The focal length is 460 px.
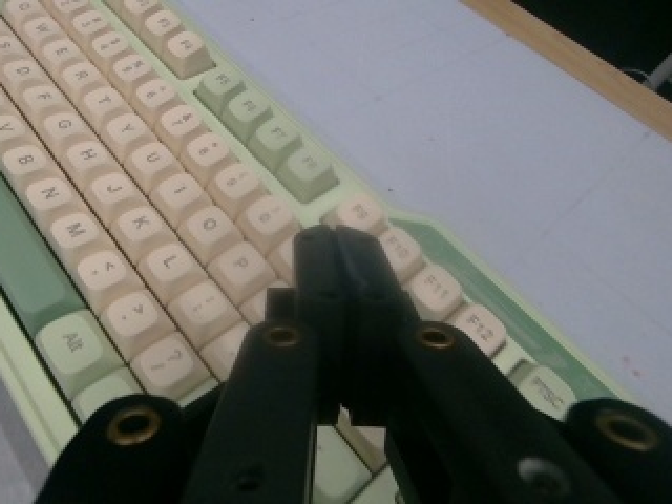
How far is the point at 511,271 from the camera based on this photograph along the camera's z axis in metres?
0.22

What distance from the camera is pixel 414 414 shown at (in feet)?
0.22

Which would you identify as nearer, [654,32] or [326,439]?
[326,439]

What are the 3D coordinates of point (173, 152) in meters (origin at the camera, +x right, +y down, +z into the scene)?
(-0.065, -0.040, 0.176)

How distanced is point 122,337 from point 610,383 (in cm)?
15.9

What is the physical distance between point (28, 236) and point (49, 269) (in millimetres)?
16

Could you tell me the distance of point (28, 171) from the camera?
152 mm

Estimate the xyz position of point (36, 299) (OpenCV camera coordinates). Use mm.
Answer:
(-91, 14, 131)

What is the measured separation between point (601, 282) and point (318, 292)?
0.664 feet

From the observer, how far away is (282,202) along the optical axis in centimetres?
16.5

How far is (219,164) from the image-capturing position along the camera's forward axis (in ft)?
0.56

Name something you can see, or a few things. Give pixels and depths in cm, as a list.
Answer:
- keyboard [61, 190]: 15.2 cm

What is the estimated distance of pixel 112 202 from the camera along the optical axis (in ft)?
0.50

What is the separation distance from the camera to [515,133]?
0.941 ft

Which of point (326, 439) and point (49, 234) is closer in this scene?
point (326, 439)

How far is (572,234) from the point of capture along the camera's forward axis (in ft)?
0.82

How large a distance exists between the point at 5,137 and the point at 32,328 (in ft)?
0.26

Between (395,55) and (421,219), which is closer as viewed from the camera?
(421,219)
